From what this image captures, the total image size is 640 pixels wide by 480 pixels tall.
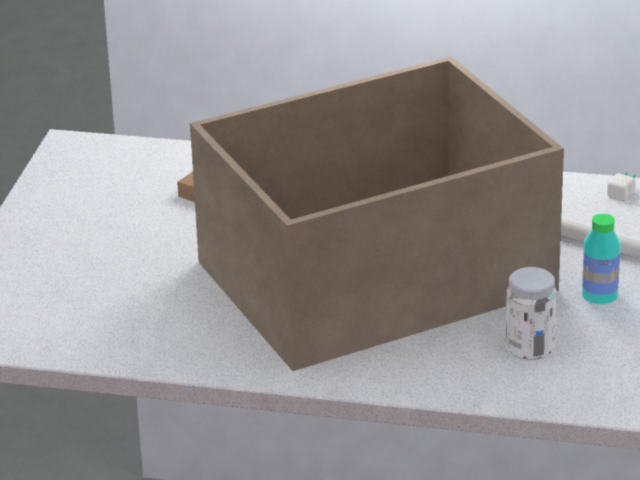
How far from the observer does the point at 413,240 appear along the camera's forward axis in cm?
292.3

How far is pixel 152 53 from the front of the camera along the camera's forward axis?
3793 millimetres

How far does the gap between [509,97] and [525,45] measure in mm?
99

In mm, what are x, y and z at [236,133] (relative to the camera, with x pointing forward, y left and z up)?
(3079, 113, 144)

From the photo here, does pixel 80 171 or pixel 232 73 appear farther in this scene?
pixel 232 73

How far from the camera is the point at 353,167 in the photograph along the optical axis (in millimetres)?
3197

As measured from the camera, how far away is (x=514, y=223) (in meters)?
2.988

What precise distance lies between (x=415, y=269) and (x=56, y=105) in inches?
107.42

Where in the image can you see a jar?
(531,313)

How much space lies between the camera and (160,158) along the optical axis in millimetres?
3415

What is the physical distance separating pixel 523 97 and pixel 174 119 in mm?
597

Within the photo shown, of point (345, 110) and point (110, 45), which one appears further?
point (110, 45)

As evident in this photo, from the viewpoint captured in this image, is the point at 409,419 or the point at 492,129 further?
the point at 492,129

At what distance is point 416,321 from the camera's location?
2991 mm

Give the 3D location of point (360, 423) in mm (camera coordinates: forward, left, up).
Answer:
(4106, -73, -330)

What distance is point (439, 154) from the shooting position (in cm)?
325.6

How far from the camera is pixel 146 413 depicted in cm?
419.6

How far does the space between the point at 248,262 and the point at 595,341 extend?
1.523 ft
